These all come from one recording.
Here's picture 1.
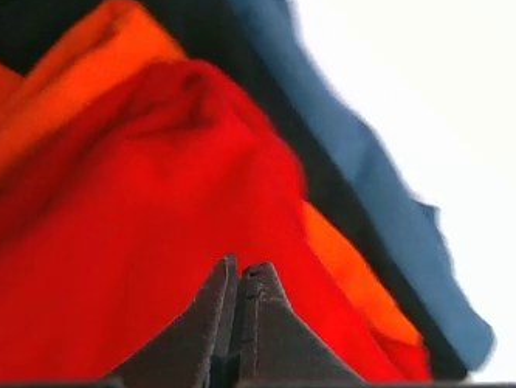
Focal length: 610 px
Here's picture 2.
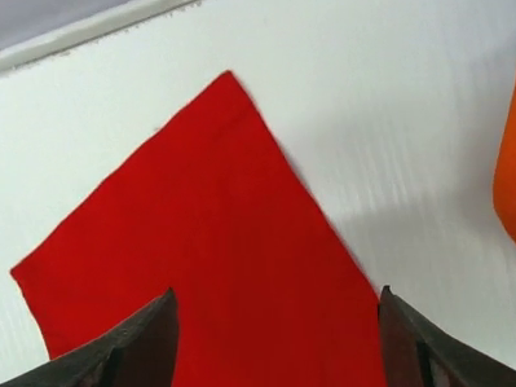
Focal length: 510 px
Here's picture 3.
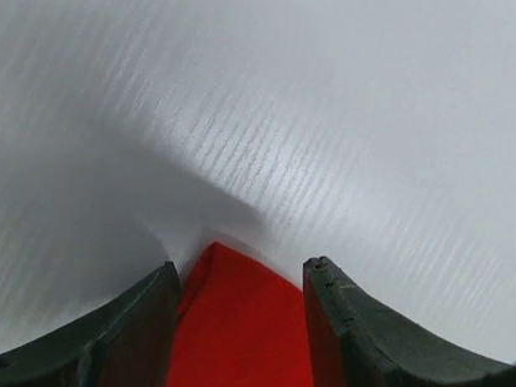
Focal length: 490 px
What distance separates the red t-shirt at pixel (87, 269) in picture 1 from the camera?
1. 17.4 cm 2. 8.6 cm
1. 17.4 cm
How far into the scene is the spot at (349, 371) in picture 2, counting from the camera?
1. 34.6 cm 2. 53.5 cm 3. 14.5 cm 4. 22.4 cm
4. 22.4 cm
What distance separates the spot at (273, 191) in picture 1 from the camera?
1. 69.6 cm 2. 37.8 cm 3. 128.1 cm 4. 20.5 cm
4. 20.5 cm
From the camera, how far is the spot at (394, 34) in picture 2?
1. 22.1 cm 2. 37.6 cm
1. 22.1 cm
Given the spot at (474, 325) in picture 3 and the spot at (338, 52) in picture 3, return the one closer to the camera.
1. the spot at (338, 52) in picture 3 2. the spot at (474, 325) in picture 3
1. the spot at (338, 52) in picture 3
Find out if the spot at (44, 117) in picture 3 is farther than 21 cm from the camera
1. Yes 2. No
2. No
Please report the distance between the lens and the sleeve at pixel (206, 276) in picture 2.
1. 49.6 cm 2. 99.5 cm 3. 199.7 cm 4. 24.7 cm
4. 24.7 cm
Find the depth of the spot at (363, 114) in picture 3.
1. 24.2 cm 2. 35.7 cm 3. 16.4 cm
3. 16.4 cm
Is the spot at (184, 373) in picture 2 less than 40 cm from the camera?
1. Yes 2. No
1. Yes
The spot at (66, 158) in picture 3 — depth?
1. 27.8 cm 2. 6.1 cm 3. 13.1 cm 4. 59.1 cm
3. 13.1 cm
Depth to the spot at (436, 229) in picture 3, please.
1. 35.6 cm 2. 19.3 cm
2. 19.3 cm
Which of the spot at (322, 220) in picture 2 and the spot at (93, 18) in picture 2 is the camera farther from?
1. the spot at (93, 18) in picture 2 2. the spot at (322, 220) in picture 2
1. the spot at (93, 18) in picture 2
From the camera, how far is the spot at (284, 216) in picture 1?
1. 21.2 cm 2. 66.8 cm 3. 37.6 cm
1. 21.2 cm
